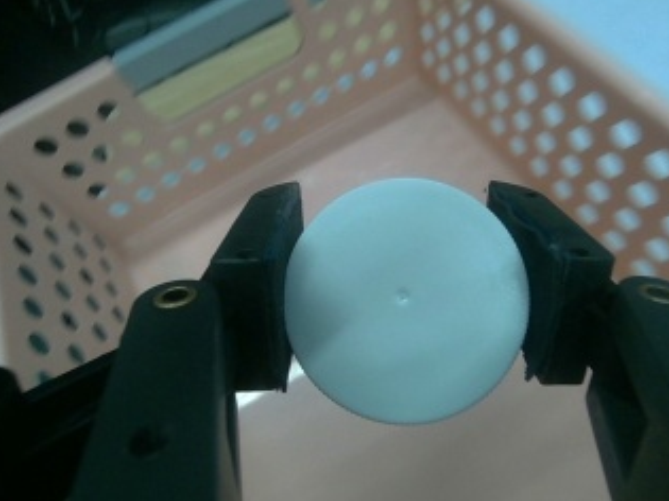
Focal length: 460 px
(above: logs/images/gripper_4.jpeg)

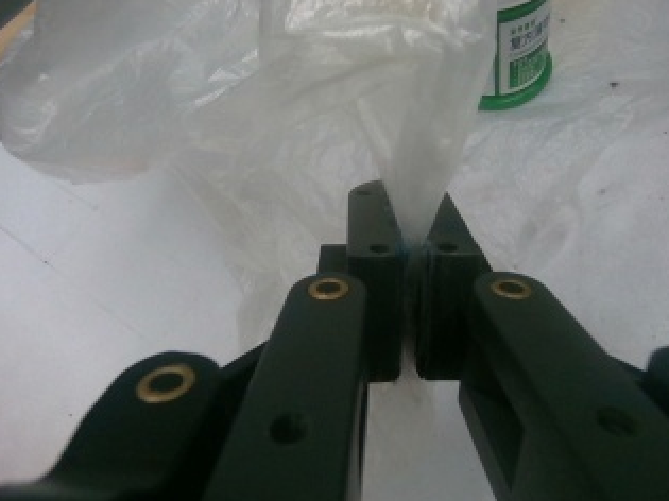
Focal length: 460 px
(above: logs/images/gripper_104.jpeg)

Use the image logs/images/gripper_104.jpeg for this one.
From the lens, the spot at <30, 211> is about 22.4 cm away.
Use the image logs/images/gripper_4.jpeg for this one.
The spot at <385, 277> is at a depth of 8.7 cm.
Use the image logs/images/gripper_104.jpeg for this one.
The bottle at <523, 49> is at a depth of 15.0 cm.
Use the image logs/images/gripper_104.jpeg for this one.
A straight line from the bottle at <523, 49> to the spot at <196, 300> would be 14.4 cm long.
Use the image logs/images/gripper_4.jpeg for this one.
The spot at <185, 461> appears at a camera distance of 5.0 cm.
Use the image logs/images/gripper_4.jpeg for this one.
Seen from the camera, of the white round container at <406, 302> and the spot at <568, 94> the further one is the spot at <568, 94>.
